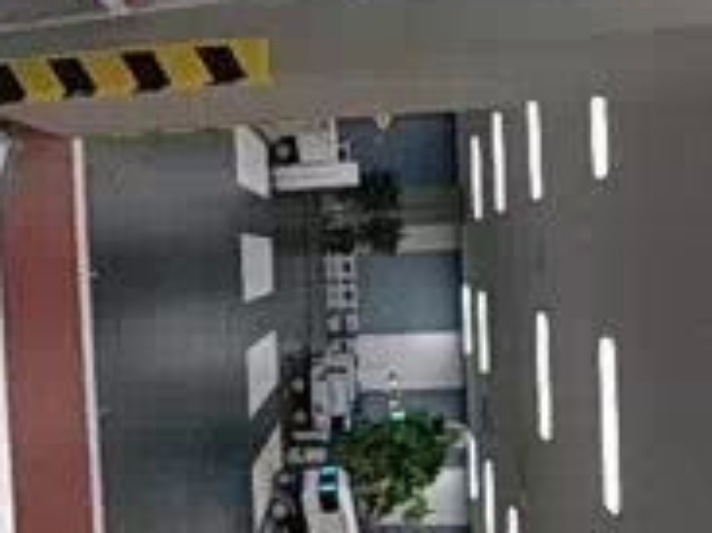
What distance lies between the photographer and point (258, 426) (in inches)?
277.32

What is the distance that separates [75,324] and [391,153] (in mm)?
8328

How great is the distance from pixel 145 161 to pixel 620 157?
3.391 meters

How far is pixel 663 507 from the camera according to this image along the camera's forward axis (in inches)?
209.27

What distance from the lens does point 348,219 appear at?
11.000 meters

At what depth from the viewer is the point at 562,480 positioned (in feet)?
26.505

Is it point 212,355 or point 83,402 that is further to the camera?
point 212,355

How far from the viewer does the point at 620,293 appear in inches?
239.20

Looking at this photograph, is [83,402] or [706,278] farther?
[706,278]

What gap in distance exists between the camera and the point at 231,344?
19.818 ft

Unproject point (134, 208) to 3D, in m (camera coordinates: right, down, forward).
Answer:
(-1.020, -0.267, 3.763)

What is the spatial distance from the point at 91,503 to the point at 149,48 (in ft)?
6.072

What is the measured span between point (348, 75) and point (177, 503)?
287.2cm

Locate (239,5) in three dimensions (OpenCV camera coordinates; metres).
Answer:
(-0.281, -0.617, 1.986)

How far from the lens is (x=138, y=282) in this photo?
3.764 m

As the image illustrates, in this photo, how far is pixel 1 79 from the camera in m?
2.037

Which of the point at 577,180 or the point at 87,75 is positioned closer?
the point at 87,75

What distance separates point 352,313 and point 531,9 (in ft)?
30.704

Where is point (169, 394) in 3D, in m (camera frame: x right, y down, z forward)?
(-0.969, 0.662, 4.245)

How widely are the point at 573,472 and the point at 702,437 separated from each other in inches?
120.31

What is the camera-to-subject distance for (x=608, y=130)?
619.8 cm

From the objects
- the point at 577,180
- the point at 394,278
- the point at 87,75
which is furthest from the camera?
the point at 394,278

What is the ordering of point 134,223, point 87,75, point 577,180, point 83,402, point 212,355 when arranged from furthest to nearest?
1. point 577,180
2. point 212,355
3. point 134,223
4. point 83,402
5. point 87,75
